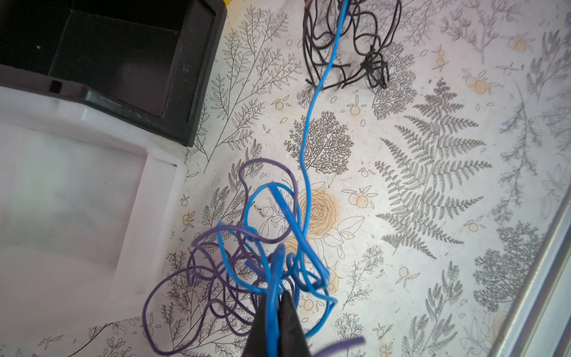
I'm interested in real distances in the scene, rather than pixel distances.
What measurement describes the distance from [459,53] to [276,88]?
18.1 centimetres

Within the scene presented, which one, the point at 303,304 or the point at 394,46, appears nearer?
the point at 303,304

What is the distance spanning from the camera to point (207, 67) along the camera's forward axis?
6.49 inches

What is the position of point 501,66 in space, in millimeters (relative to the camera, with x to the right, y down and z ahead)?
(215, -108, 192)

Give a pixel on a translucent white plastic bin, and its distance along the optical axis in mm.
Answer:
(77, 201), 184 mm

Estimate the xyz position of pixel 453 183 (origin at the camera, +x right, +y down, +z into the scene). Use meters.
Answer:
(0.161, -0.004, 0.182)

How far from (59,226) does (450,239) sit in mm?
354

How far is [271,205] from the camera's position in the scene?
183mm

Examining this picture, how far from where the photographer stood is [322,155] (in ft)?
0.61

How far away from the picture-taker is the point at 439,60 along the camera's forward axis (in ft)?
0.64

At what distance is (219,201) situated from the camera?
18.4 cm

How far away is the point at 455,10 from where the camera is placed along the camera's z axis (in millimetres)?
198

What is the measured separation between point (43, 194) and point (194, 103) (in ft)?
0.55

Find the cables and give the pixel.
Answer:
(311,104)

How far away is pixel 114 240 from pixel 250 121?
160 millimetres

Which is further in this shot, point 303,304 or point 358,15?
point 358,15

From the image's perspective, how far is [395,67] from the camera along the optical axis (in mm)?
194

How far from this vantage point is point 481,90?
0.623ft
